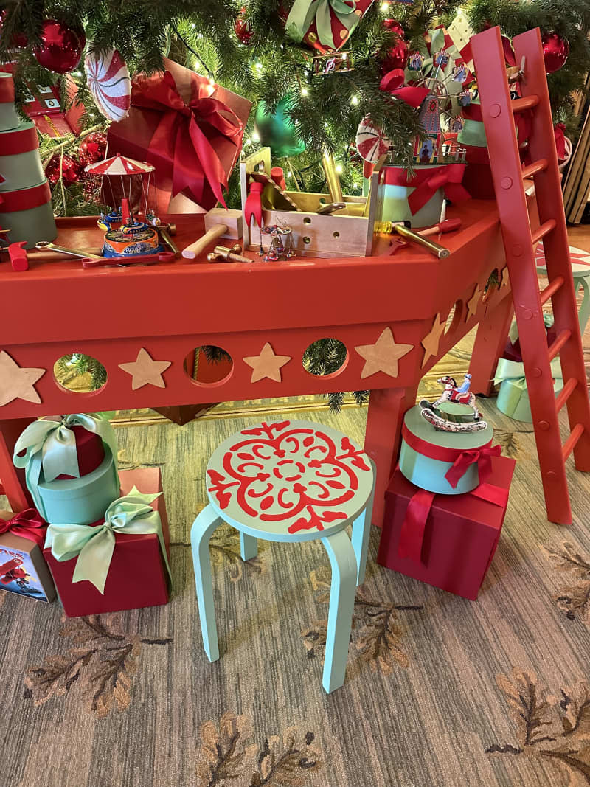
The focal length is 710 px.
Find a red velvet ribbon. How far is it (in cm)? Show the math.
Position in the image: (188, 132)
Endpoints: (156, 74), (224, 206)
Apparent size = √((224 - 156)² + (206 - 74)²) = 148 px
True size ≈ 34.8 cm
Distance from the camera = focal length × true size / apparent size = 710 × 34.8 / 148 = 166.9 cm
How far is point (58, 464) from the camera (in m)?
1.584
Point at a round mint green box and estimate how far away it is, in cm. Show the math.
Position in the image: (435, 467)
Endpoints: (402, 441), (479, 473)
Apparent size = √((479 - 402)² + (473 - 441)²) = 83 px
True size ≈ 20.2 cm
Distance from the camera = focal length × true size / apparent size = 710 × 20.2 / 83 = 172.8 cm
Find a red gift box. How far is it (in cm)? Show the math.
Position in the image: (183, 136)
Endpoints: (164, 59), (198, 210)
Apparent size = √((198 - 164)² + (210 - 59)²) = 155 px
True size ≈ 36.6 cm
Distance from the camera = focal length × true size / apparent size = 710 × 36.6 / 155 = 167.7 cm
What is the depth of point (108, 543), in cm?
161.6
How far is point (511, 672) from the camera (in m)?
1.642
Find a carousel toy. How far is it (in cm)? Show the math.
Position in the image: (122, 215)
Endpoints: (117, 153), (134, 254)
Apparent size = √((134 - 117)² + (254 - 153)²) = 102 px
True size ≈ 22.2 cm
Distance from the camera = focal length × true size / apparent size = 710 × 22.2 / 102 = 154.5 cm
